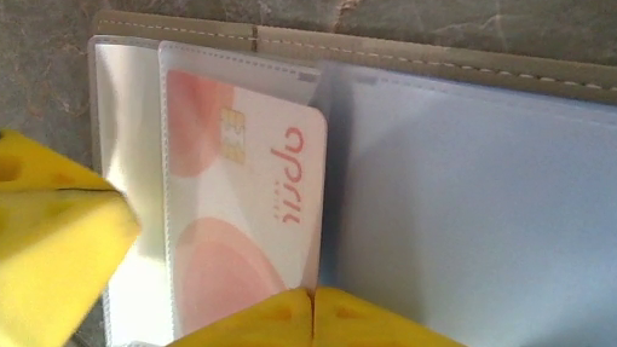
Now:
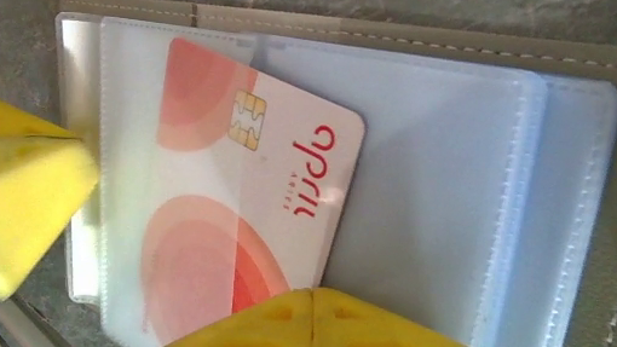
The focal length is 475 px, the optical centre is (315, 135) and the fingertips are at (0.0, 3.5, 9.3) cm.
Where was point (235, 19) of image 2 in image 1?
[305, 45]
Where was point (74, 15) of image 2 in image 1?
[110, 38]
